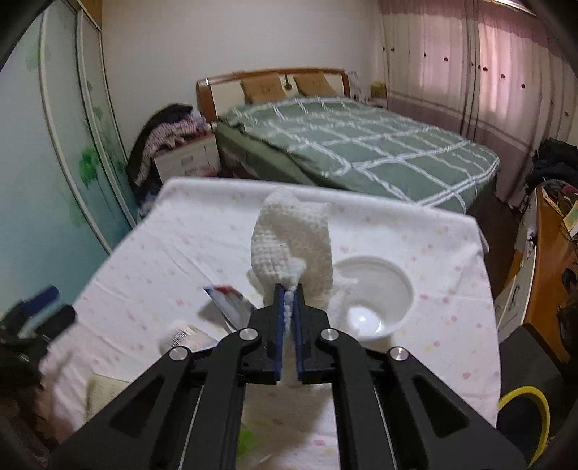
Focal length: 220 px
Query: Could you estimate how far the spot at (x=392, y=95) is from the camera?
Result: 96.3in.
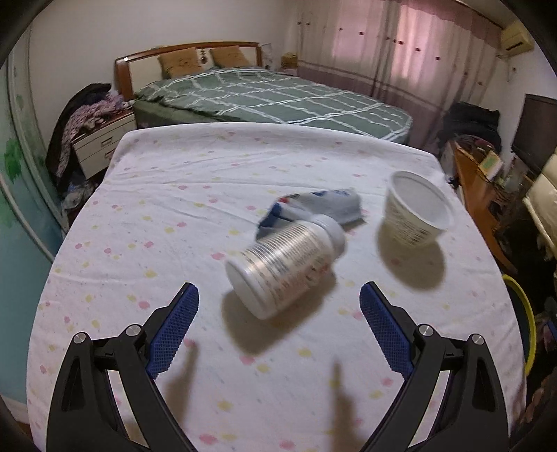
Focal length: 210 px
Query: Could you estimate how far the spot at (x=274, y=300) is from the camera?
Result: 4.7in.
